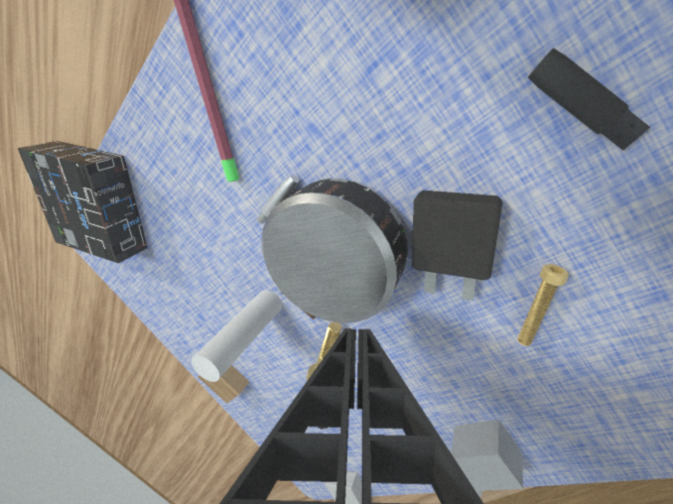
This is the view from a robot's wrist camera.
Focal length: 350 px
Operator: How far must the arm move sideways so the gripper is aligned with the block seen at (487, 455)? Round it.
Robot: right: 9 centimetres
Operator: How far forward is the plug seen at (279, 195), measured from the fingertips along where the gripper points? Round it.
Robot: around 6 centimetres
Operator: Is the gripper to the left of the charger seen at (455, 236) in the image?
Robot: yes
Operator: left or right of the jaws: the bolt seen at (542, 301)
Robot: right
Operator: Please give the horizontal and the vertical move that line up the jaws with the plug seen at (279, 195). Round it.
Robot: left: 5 centimetres, then up: 7 centimetres
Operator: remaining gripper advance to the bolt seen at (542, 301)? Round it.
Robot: around 1 centimetre
